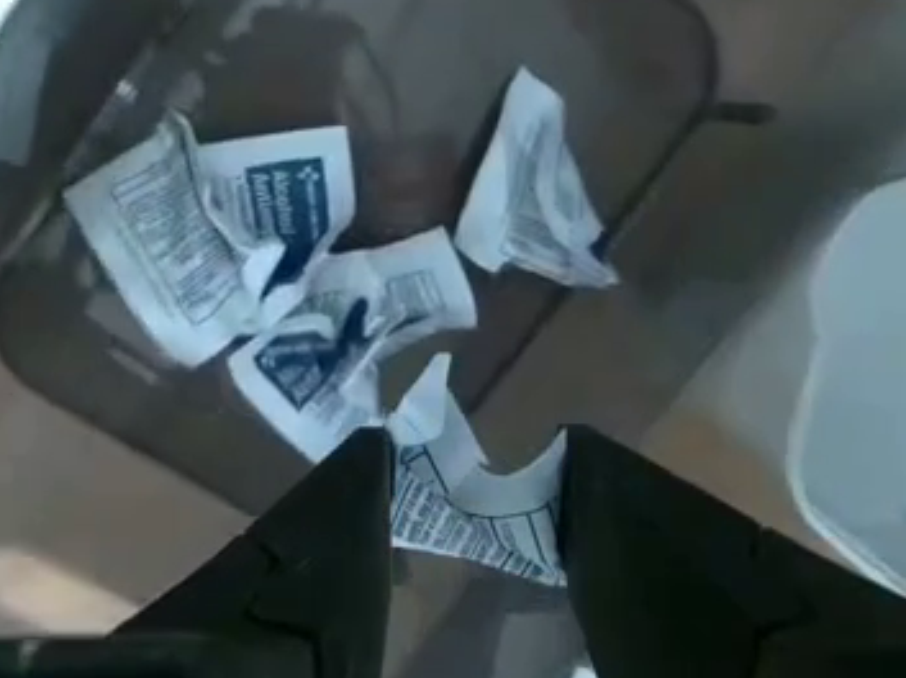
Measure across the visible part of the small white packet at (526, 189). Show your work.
Actual span ≈ 3.0 cm
Endpoints: (462, 211), (579, 173)
Span in pixels = sqrt((579 - 462)^2 + (211 - 173)^2) = 123 px
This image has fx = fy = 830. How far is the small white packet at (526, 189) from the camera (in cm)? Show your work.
Depth = focal length * actual span / span in pixels = 830 * 3.0 / 123 = 20.2 cm
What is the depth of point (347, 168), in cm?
20.2
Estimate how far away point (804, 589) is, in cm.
6.3
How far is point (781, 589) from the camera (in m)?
0.063
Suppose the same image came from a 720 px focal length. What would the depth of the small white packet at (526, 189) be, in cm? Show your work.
Depth = focal length * actual span / span in pixels = 720 * 3.0 / 123 = 17.6 cm
